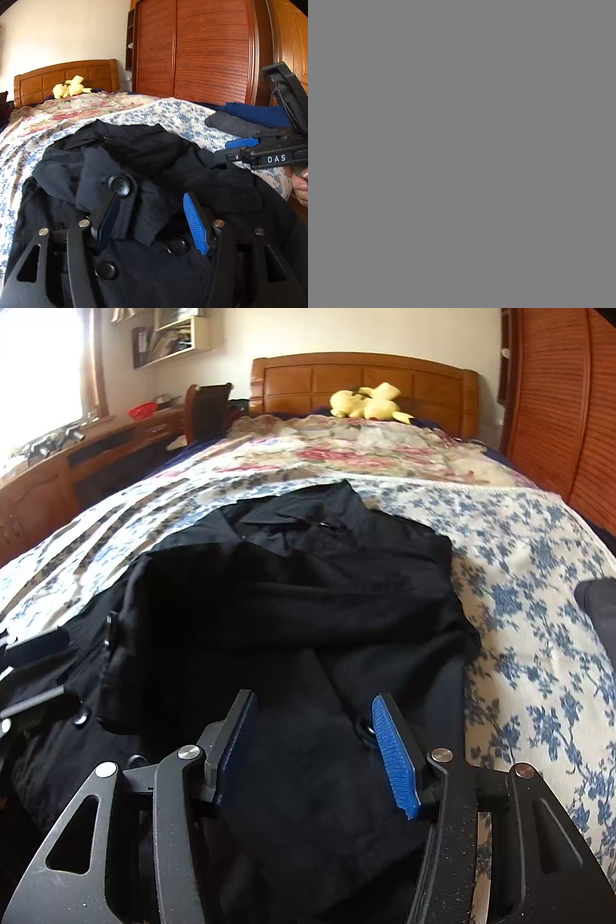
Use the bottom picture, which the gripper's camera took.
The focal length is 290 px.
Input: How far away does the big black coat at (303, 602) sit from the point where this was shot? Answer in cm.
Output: 26.6 centimetres
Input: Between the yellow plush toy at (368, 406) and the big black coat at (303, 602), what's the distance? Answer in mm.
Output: 1561 millimetres
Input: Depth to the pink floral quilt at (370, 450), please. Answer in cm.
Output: 98.2 centimetres
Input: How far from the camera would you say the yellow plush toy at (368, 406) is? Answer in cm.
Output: 127.6 centimetres
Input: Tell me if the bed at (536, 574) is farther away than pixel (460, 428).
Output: nope
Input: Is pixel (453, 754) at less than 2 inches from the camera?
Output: nope
